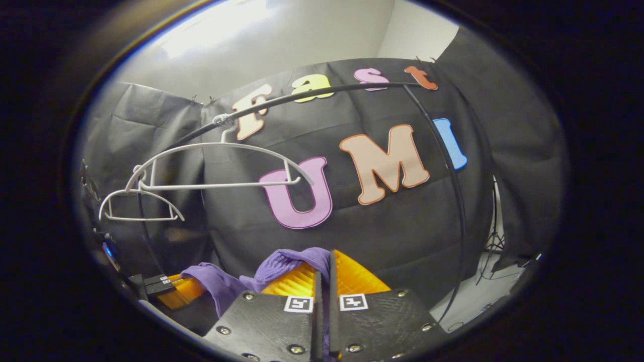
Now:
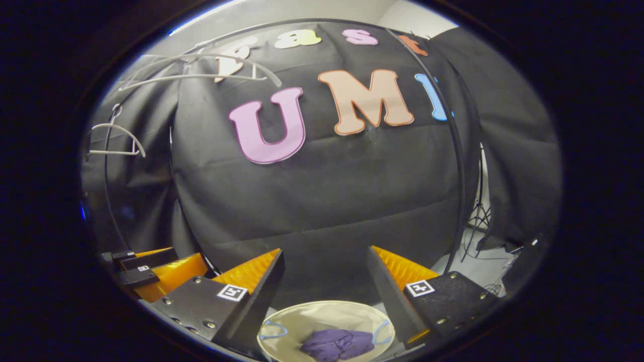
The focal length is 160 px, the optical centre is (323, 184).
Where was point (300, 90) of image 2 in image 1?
[324, 160]
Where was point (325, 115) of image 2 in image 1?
[348, 185]
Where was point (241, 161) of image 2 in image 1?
[275, 225]
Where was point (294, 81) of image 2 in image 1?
[317, 146]
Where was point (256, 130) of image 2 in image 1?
[287, 199]
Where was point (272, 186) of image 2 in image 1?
[306, 247]
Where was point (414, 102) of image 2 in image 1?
[429, 155]
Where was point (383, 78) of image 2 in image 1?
[399, 136]
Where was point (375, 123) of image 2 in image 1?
[394, 189]
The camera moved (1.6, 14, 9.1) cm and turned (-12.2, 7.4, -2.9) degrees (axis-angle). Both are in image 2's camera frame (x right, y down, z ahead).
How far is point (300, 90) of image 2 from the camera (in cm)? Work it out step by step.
In image 1: (324, 160)
Lens distortion: too large to triangulate
Estimated depth ~ 48.1 cm
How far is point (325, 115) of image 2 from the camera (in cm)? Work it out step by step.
In image 1: (348, 185)
Lens distortion: too large to triangulate
Estimated depth ~ 49.7 cm
